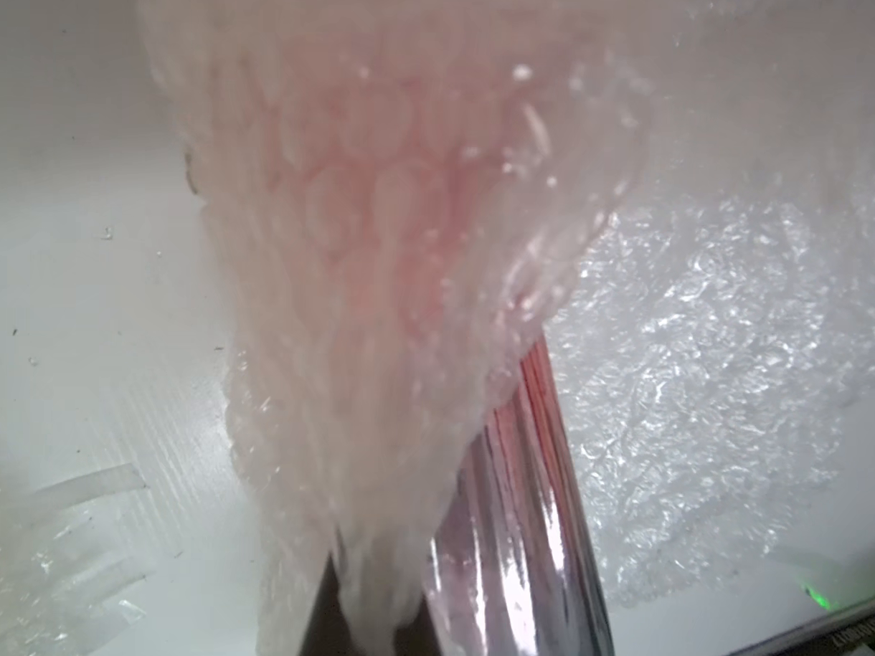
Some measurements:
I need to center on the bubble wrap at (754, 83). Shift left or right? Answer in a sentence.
Relative to the gripper, the bubble wrap at (754, 83) is on the right.
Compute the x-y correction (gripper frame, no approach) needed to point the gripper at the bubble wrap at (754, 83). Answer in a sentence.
The in-plane displacement from the gripper axis to the bubble wrap at (754, 83) amounts to 15.6 centimeters to the right and 6.5 centimeters up.
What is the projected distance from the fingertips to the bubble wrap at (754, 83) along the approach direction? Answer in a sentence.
Along the gripper's pointing direction, the bubble wrap at (754, 83) lies ahead of the fingertips by 14.5 centimeters.
